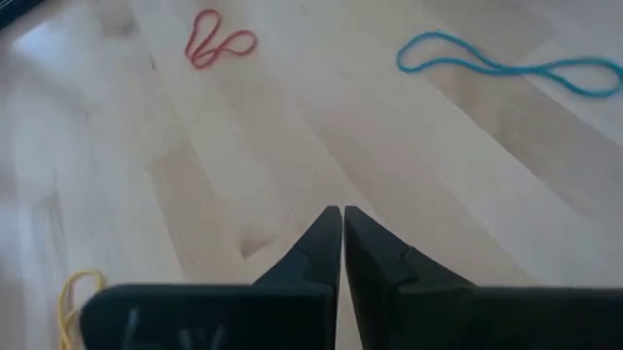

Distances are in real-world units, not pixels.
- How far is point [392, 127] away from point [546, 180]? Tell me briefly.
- Looks like 4.0 in.
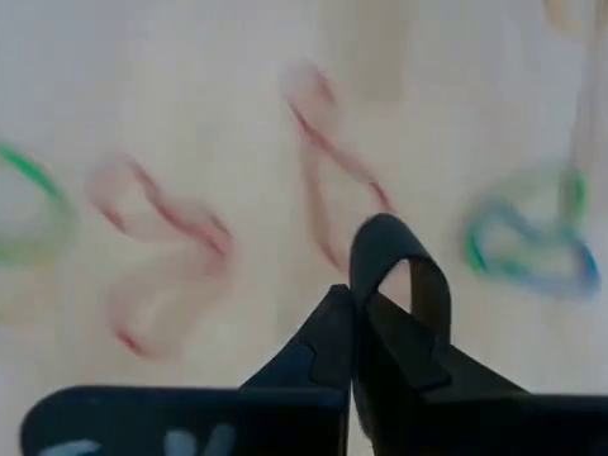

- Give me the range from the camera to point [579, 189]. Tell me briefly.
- It's roughly 8.6 in from the lens.
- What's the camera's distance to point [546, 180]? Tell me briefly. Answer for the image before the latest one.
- 7.5 in or so.
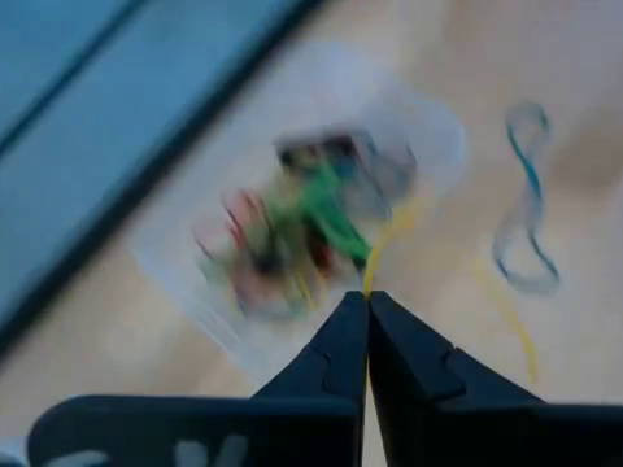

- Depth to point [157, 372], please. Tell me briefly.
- I'd estimate 12.9 in.
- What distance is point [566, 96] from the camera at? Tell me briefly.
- About 12.9 in.
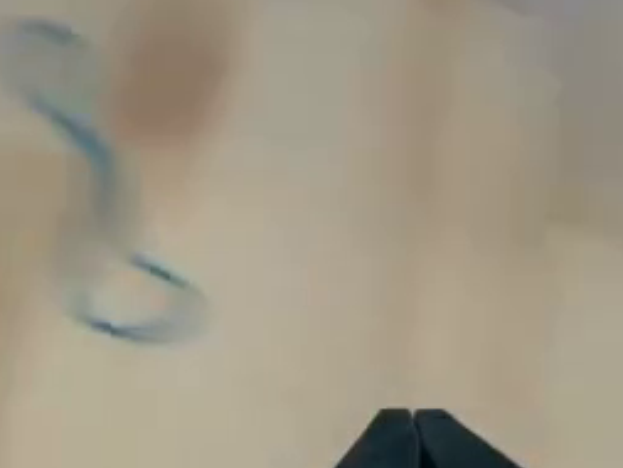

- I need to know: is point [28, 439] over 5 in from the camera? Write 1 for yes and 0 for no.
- 1
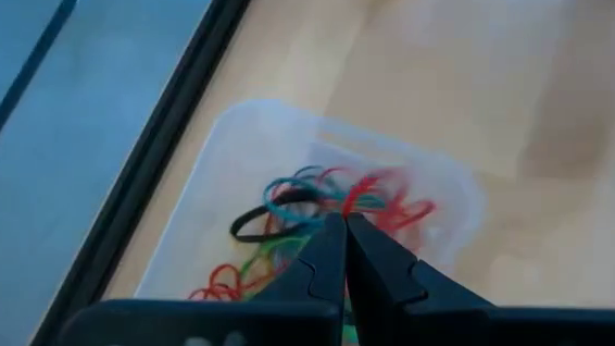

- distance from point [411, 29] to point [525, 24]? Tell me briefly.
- approx 3.3 in
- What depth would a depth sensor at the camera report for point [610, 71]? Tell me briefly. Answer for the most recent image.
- Looks like 9.9 in.
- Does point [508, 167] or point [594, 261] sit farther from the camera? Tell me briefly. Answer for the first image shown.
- Point [508, 167], by depth.
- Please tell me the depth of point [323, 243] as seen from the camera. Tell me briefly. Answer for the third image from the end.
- Roughly 12.5 in from the viewpoint.
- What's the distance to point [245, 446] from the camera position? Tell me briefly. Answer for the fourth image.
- It's 11.0 in away.
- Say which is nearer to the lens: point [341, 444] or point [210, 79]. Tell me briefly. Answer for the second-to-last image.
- Point [341, 444] is closer to the camera.
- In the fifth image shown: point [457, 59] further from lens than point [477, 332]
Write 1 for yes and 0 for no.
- 1
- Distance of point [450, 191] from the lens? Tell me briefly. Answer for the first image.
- 8.0 in.
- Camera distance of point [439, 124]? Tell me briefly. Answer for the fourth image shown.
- 13.1 in.
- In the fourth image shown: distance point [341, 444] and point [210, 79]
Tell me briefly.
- roughly 6.2 in
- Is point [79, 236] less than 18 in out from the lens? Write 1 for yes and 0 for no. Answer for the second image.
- 1
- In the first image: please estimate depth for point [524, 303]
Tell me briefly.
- It's roughly 1.4 in from the lens.
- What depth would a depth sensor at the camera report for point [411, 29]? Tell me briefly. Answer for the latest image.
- About 10.9 in.
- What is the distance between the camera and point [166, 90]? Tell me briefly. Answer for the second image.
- Somewhere near 8.4 in.
